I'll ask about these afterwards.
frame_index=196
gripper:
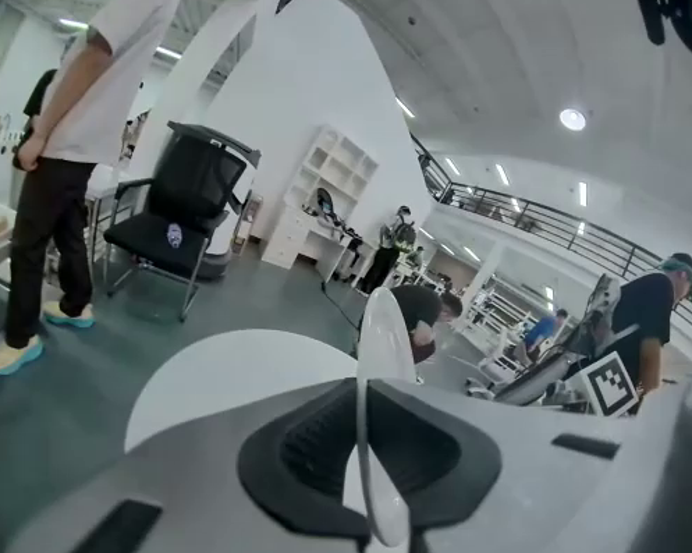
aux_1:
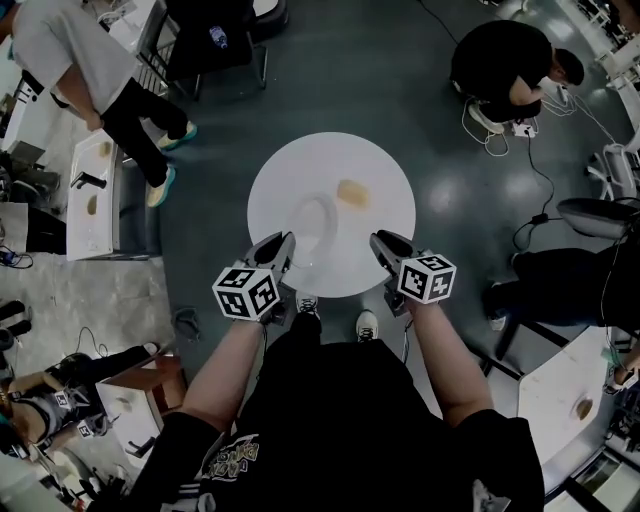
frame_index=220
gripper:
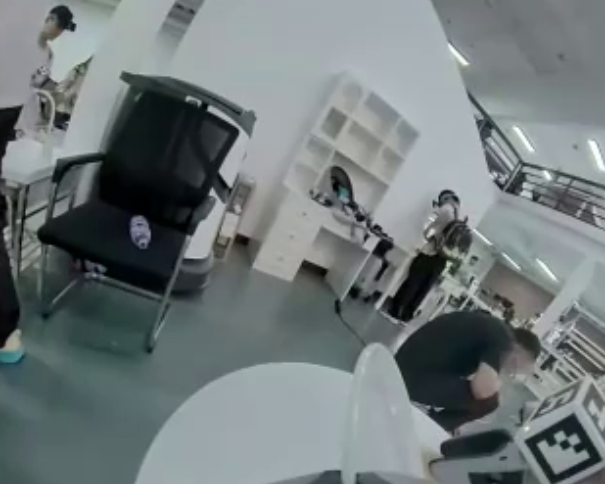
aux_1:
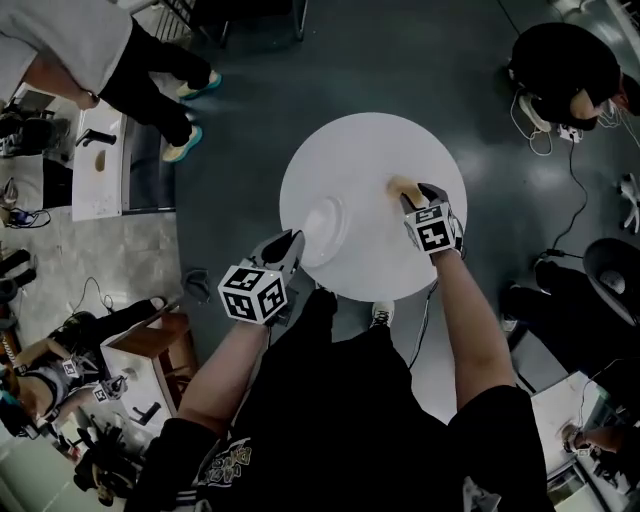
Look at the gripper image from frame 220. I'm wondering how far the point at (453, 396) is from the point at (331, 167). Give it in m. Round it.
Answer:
2.3
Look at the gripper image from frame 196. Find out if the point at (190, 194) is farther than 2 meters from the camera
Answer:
No.
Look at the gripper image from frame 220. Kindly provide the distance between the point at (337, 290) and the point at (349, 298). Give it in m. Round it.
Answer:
0.2
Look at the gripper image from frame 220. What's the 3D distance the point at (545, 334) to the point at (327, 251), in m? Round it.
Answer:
3.8
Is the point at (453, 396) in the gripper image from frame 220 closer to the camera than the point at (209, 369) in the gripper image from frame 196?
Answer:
No.
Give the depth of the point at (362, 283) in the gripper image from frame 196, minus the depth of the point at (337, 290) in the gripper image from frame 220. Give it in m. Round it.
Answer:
0.5
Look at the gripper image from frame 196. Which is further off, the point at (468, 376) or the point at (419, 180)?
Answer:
point at (419, 180)
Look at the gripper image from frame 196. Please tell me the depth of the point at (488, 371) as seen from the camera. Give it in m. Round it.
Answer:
1.9
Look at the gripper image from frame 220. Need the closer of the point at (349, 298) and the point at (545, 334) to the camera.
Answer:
point at (349, 298)
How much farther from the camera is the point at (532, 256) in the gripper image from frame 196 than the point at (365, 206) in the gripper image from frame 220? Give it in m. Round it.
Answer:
0.5
